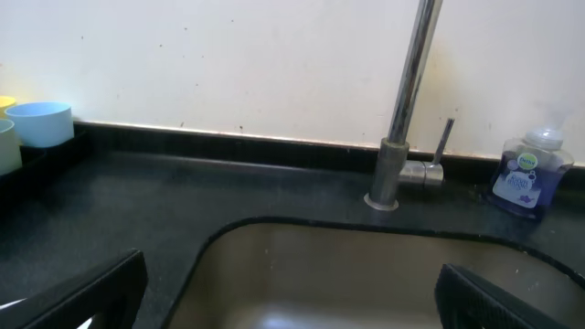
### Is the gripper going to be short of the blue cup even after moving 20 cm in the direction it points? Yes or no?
Yes

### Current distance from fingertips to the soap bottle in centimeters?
41.7 cm

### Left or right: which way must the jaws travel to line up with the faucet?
Right

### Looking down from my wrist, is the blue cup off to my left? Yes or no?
Yes

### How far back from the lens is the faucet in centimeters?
34.2 cm

